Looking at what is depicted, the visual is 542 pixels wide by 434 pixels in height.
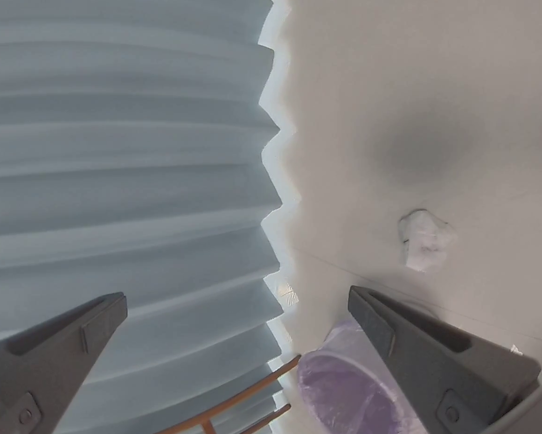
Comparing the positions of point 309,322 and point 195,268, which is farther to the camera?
point 309,322

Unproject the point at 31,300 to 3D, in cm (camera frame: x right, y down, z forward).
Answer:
(-51.0, 21.0, 37.1)

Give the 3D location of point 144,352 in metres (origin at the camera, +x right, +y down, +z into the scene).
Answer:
(-0.313, 0.365, 0.544)

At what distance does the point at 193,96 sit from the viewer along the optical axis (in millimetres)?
495

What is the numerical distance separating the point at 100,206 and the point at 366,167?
561 mm

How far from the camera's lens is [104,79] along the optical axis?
358 mm

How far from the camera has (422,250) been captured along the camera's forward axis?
387 millimetres

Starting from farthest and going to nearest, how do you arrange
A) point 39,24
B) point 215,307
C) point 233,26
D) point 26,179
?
point 215,307 > point 233,26 > point 26,179 > point 39,24

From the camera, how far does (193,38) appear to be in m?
0.425

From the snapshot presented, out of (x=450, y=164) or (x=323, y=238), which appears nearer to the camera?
(x=450, y=164)

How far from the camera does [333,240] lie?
618mm

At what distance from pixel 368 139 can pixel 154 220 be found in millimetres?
486

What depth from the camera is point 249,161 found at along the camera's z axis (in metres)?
0.668

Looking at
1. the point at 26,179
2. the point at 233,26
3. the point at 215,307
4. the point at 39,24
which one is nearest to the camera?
the point at 39,24

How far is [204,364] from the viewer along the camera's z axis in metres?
0.716

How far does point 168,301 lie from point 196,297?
0.242ft

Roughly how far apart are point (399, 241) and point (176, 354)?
60.2 centimetres

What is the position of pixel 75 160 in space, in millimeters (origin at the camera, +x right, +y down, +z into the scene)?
(-404, -105, 393)

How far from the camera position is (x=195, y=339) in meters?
0.621

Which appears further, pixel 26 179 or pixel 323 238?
pixel 323 238

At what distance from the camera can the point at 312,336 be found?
0.771 m

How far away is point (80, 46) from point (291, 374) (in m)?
1.230

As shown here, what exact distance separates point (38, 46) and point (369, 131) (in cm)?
68.1
